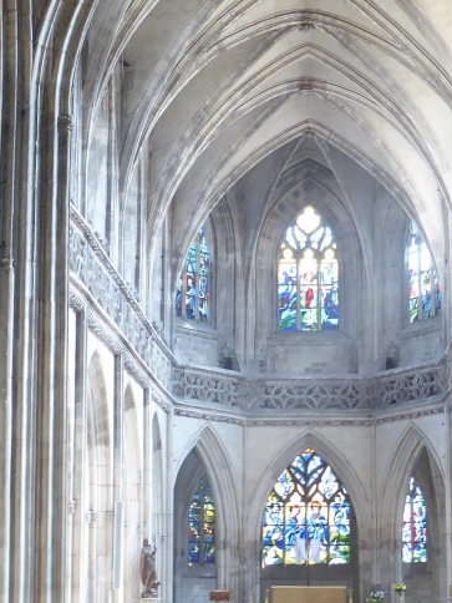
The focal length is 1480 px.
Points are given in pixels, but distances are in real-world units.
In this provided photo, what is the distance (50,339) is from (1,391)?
4.62 ft

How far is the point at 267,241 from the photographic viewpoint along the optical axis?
3975 centimetres

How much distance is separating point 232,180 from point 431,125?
6315 mm

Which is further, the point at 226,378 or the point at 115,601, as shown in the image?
the point at 226,378

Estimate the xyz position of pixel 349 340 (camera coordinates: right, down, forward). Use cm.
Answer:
(331, 105, 3969)

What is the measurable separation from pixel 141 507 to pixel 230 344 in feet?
28.1

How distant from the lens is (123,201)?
27.7m

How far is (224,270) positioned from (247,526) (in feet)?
21.9

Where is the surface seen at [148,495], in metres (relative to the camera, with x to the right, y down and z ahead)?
(-1.64, 4.13, 32.01)

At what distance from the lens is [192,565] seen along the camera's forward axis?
39.2 meters

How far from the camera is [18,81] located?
1870 cm

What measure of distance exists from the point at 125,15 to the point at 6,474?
8045 mm

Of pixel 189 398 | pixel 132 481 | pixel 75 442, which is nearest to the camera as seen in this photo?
pixel 75 442

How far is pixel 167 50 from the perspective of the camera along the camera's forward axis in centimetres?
2696

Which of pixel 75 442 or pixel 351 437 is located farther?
pixel 351 437

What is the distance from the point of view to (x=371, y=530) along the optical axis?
38.0m

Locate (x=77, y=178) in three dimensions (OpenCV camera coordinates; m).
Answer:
(-2.31, -1.92, 23.12)

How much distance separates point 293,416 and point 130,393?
9.50m

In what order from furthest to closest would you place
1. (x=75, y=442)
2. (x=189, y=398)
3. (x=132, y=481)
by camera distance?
(x=189, y=398) > (x=132, y=481) > (x=75, y=442)

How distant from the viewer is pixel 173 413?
35.7 metres

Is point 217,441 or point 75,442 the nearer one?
point 75,442

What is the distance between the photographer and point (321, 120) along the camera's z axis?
35289 millimetres

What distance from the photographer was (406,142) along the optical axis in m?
33.3
